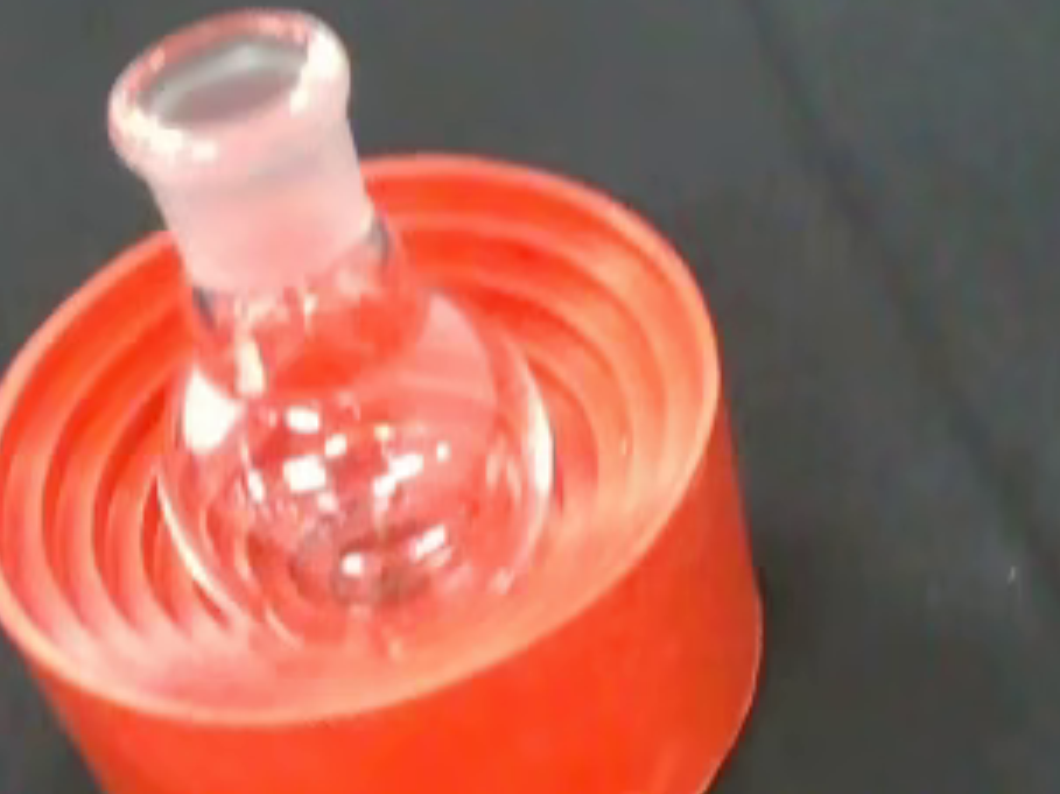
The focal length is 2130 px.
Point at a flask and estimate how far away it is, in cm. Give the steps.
Location: (358, 459)
Endpoints: (127, 69), (445, 621)
Size in the image = √((445 - 127)² + (621 - 69)²) = 637 px
Physical size ≈ 7.5 cm
Distance = focal length × physical size / size in the image = 2130 × 7.5 / 637 = 25.1 cm
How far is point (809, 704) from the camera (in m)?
0.279
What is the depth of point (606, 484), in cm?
26.1
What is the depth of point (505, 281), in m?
0.282
